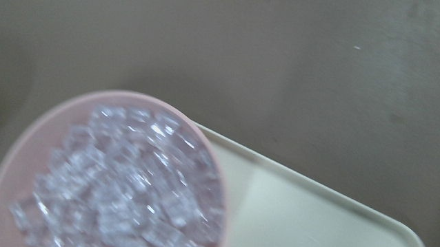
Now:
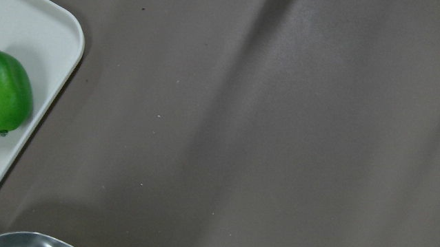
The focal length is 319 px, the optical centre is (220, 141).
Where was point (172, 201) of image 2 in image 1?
out of view
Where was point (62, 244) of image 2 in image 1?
out of view
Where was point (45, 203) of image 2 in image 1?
out of view
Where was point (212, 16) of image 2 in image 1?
out of view
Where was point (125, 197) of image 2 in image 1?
out of view
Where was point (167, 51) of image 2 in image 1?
out of view
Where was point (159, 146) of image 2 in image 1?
out of view
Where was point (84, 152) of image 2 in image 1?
out of view
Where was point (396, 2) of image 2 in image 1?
out of view
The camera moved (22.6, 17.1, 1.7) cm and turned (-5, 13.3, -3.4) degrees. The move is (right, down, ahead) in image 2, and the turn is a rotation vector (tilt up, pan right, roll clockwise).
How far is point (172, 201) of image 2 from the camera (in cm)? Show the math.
In image 1: out of view, so can't triangulate
Depth ≈ 28.8 cm
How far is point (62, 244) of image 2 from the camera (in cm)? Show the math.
In image 1: out of view, so can't triangulate
Depth ≈ 25.4 cm
